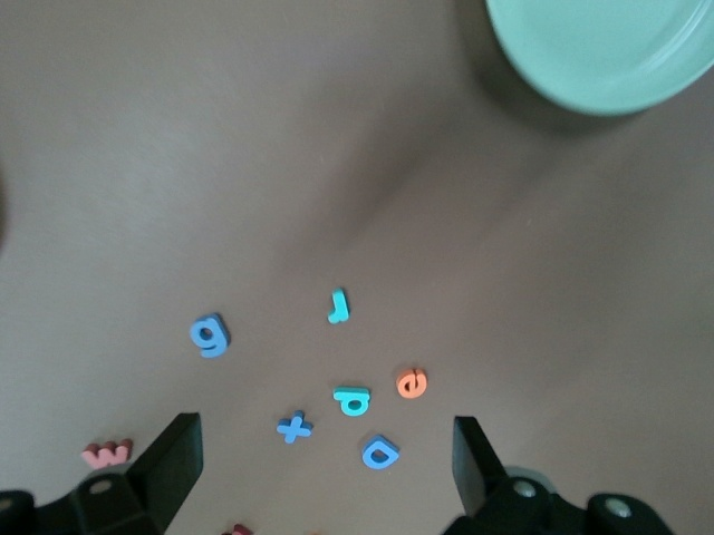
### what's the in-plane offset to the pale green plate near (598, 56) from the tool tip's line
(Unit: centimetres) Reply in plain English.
It needs 17.8 cm to the right and 19.1 cm up.

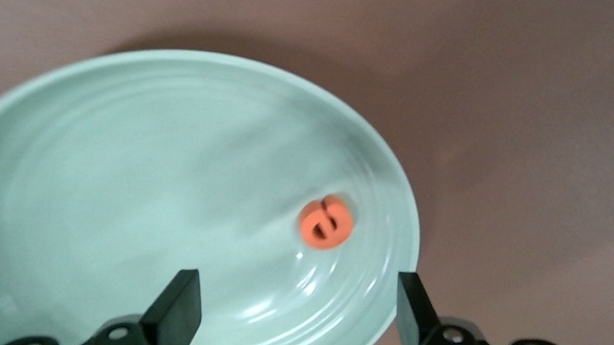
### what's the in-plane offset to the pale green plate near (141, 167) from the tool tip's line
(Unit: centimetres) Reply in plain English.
It needs 6.9 cm to the left and 4.6 cm up.

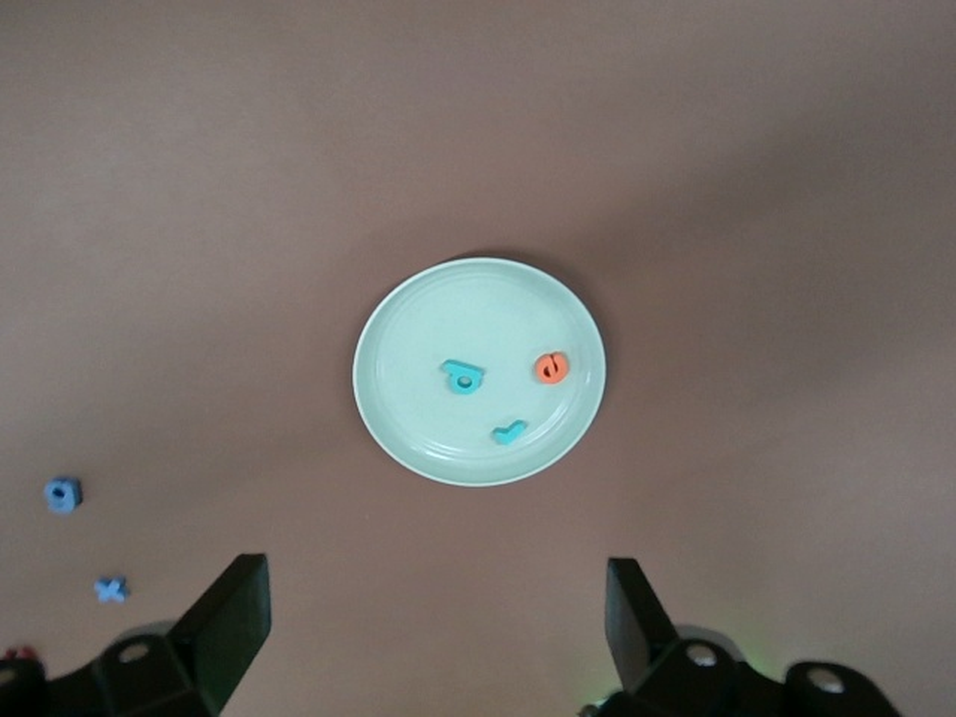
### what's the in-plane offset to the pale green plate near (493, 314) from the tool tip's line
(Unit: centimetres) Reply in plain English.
It needs 2.3 cm to the right and 6.2 cm up.

